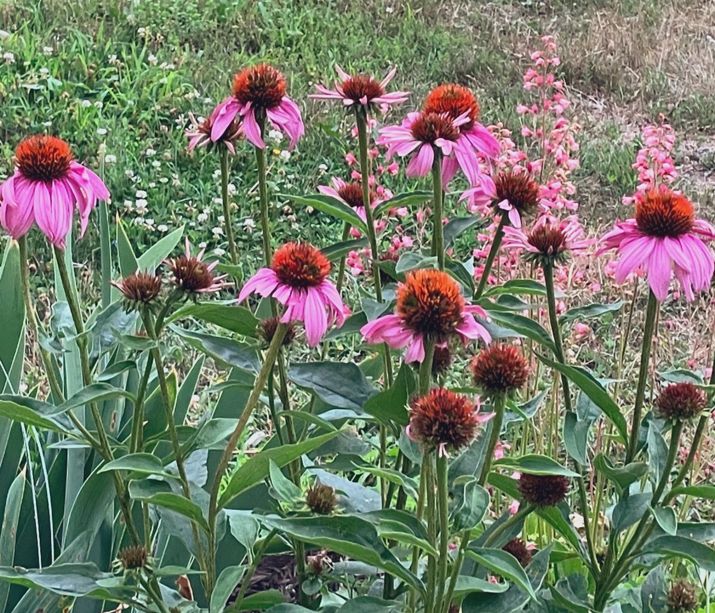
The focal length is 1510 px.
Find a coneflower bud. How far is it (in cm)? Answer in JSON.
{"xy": [443, 420], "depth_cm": 78.2}
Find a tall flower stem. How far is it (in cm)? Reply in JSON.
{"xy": [568, 408], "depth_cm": 94.5}
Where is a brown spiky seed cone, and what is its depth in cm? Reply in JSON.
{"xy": [543, 488], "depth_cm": 91.9}
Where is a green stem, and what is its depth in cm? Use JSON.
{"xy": [233, 443], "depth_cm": 83.8}
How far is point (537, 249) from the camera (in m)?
0.933
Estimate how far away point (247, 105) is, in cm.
95.1
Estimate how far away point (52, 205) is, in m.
0.885
